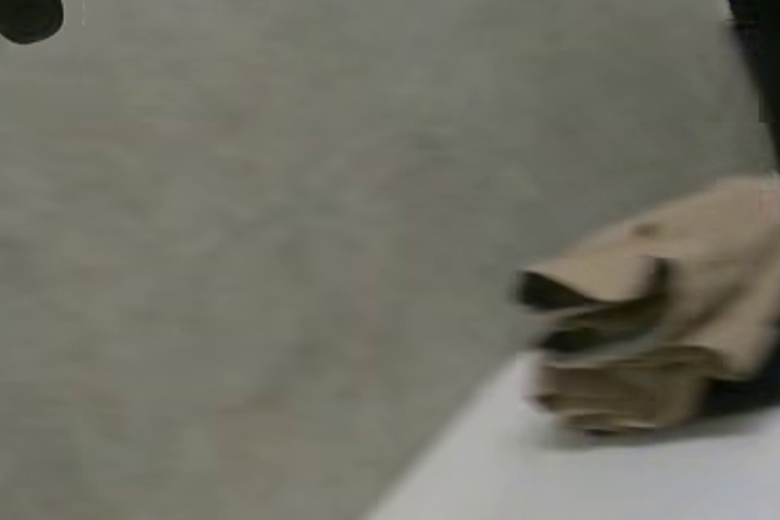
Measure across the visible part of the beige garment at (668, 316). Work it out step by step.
Physical size ≈ 14.6 cm
Endpoints: (630, 221), (701, 395)
Size in the image = √((701 − 630)² + (395 − 221)²) = 188 px
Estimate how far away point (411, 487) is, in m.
0.821
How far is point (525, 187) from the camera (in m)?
1.108
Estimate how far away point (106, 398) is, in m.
0.698
